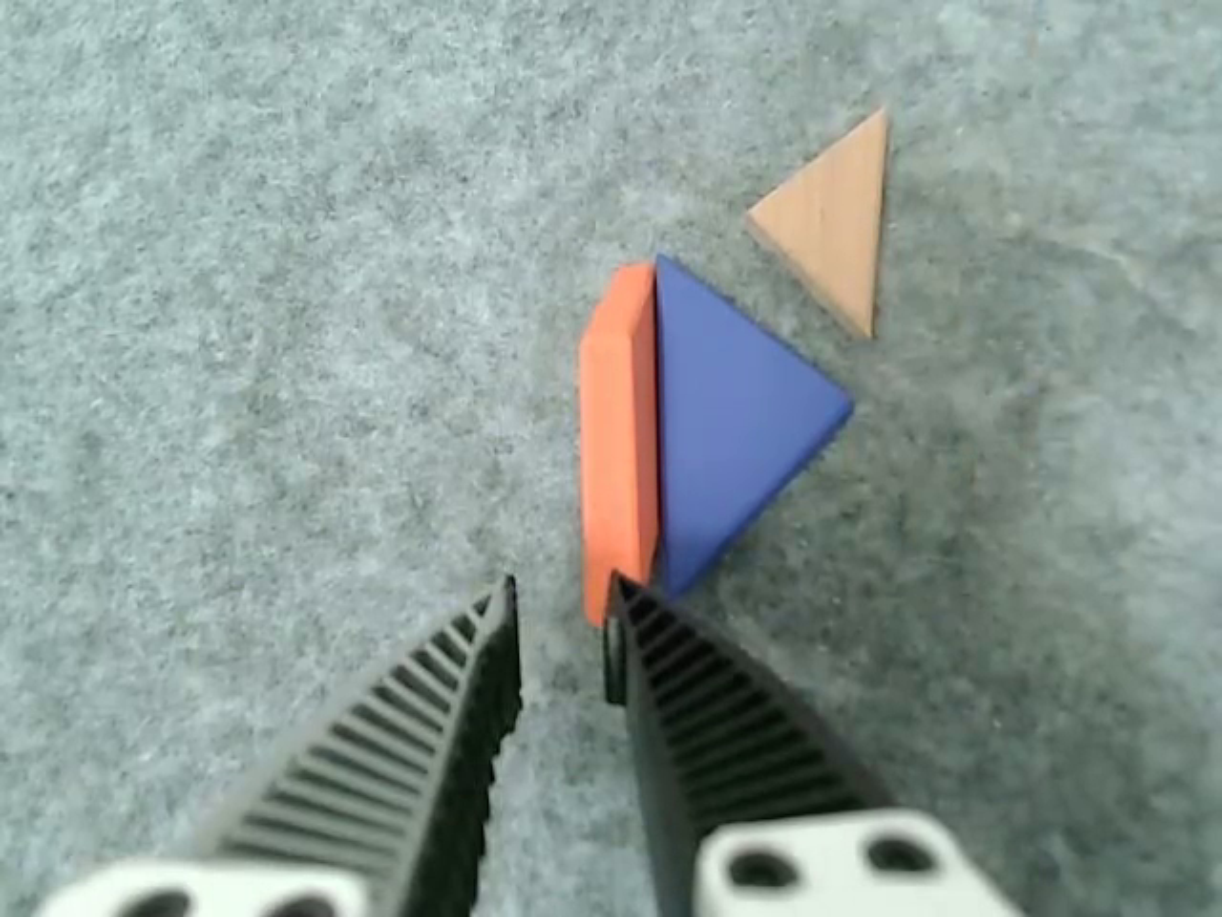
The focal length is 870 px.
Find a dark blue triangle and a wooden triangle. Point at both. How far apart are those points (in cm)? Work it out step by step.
Dark blue triangle: at (737, 411), depth ≈ 14.4 cm
Wooden triangle: at (831, 220), depth ≈ 15.2 cm
Gap in the image plane ≈ 3.8 cm
Depth gap = 15.2 - 14.4 = 0.8 cm
Distance = sqrt(gap in the image plane^2 + depth gap^2) = sqrt(3.8^2 + 0.8^2) = 3.9 cm
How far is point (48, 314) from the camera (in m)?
0.194
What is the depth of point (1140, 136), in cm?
14.9
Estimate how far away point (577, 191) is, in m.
0.173
